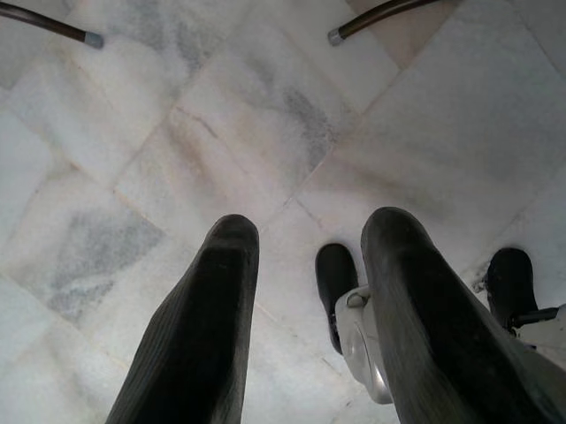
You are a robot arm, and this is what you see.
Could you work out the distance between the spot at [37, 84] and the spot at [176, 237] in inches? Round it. 16
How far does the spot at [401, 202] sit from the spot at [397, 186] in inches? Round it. 1
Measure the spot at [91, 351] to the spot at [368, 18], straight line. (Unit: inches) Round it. 31
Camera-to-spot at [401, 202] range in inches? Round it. 25
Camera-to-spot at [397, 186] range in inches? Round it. 25
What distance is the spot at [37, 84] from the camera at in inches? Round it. 27
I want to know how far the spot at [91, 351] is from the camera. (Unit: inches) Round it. 26
